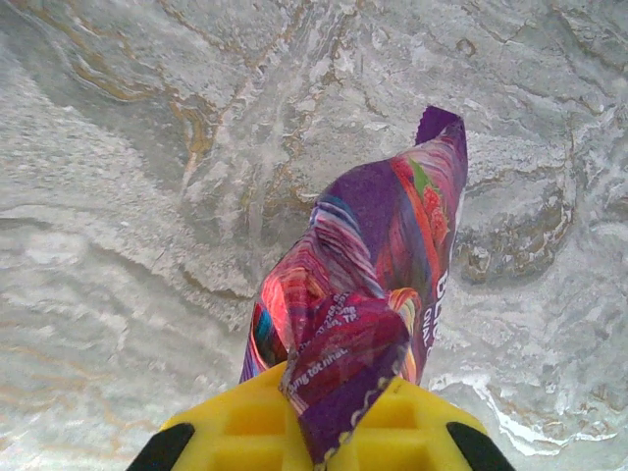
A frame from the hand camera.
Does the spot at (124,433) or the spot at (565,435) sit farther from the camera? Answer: The spot at (565,435).
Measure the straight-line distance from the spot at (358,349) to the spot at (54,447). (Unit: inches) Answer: ~7.2 in.
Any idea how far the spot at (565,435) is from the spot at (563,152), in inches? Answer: ~7.9 in.
